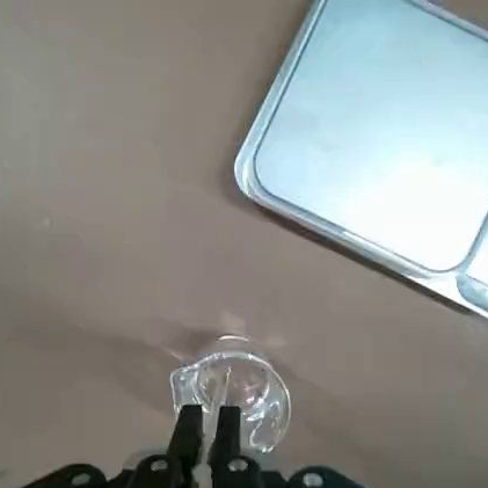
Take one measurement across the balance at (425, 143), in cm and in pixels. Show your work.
True size ≈ 14.7 cm
Edge pixels: (368, 259), (483, 30)
Size in pixels = √((483 - 368)² + (259 - 30)²) = 256 px
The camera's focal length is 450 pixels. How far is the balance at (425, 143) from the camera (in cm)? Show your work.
Depth = focal length · true size / size in pixels = 450 · 14.7 / 256 = 25.8 cm
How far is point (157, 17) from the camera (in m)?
0.287
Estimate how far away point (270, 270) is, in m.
0.296
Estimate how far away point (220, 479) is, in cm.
10.4
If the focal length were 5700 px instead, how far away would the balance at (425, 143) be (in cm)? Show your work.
Depth = focal length · true size / size in pixels = 5700 · 14.7 / 256 = 327.3 cm
